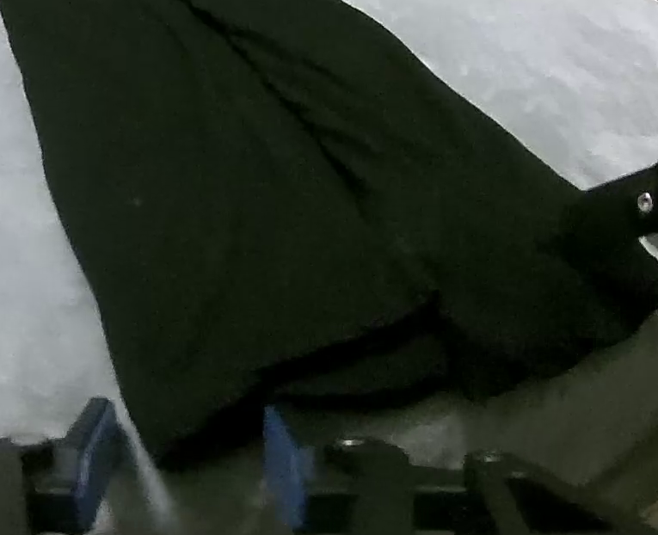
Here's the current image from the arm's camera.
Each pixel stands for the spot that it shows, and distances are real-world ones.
Operator: Calculate the distance from pixel x=218, y=349 to pixel x=356, y=326.
Robot: 3.9cm
Operator: What's the distance from my viewpoint to pixel x=323, y=316?
Robot: 18.2cm
Operator: Does pixel x=218, y=349 or pixel x=439, y=198 sit farther from the camera?
Robot: Pixel x=439, y=198
Operator: Estimate, in the real 3D scene, the distance from pixel x=368, y=259 to pixel x=439, y=198.
Robot: 4.3cm
Operator: how far away is pixel x=163, y=532 from the camera in this shot
Robot: 14.3cm
Operator: Find the depth of pixel x=396, y=353.
Robot: 18.1cm
